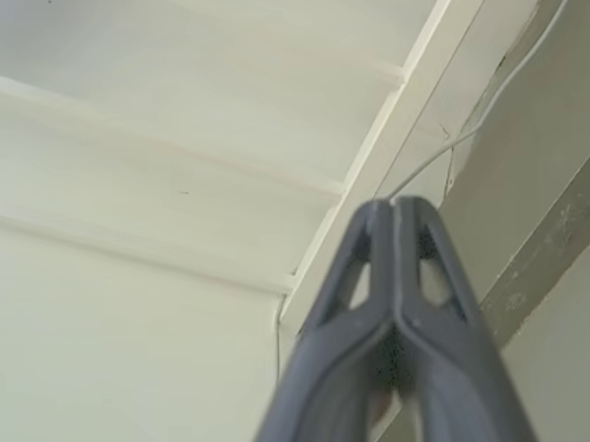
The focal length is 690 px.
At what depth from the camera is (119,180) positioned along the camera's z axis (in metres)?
1.019

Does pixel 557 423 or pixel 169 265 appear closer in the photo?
pixel 557 423

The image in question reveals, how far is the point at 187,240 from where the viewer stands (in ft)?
3.392

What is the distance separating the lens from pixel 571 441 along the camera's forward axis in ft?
2.339

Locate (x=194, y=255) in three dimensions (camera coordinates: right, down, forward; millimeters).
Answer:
(-140, 49, 1003)

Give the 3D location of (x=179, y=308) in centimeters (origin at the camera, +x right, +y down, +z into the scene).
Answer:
(-16.5, 12.7, 103.0)

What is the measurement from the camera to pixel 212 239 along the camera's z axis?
1044 millimetres

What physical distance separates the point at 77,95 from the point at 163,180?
0.652 feet

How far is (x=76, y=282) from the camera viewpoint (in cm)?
99.8

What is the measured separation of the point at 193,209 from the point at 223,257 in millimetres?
88

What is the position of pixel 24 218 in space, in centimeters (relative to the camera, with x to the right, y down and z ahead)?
(-36.0, -0.5, 95.9)

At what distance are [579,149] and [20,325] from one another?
762 mm

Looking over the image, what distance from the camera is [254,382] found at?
1048mm

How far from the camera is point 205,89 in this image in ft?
3.511

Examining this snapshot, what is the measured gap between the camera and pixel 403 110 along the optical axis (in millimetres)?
810

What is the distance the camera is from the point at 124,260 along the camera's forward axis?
39.91 inches

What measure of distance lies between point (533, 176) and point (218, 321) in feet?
1.676

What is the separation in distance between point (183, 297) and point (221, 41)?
0.384m

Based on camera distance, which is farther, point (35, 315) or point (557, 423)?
point (35, 315)

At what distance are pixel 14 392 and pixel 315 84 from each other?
60.5 cm

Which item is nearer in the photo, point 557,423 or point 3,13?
point 557,423
